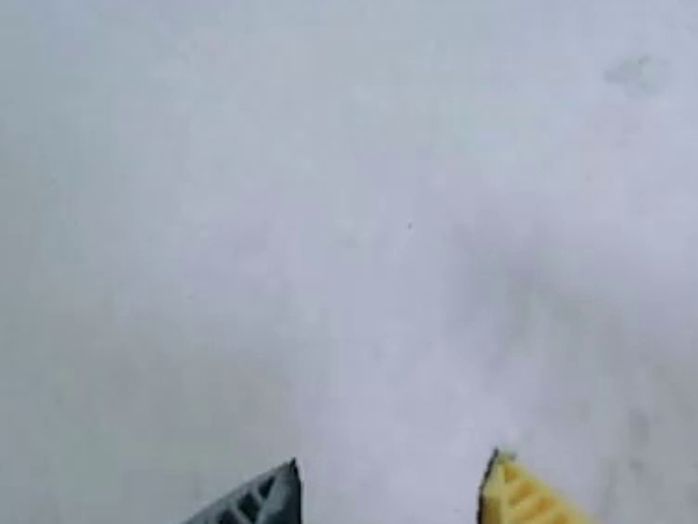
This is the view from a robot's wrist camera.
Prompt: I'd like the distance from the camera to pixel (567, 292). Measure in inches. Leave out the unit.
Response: 9.4

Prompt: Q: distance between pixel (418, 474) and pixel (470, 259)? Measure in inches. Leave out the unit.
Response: 2.6

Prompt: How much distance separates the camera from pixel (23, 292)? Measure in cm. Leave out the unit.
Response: 21.8

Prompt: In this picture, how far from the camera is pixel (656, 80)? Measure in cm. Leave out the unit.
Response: 28.9

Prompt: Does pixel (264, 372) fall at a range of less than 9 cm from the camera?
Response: No

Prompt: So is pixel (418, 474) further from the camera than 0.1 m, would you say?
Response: Yes

